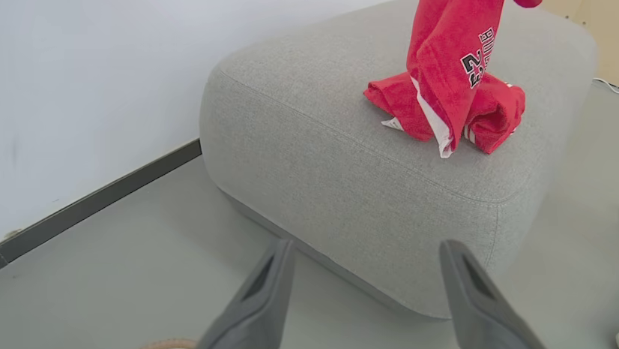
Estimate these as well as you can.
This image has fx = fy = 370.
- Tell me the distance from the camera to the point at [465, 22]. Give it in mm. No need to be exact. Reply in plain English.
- 338 millimeters from the camera.
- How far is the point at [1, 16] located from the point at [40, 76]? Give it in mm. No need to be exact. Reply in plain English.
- Around 97 millimeters.
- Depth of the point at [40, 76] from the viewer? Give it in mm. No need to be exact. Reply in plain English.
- Estimated at 628 millimeters.
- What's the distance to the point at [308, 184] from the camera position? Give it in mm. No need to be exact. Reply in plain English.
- The camera is 556 millimeters from the point at [308, 184].
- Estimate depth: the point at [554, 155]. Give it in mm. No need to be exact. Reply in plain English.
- It's about 518 millimeters away.
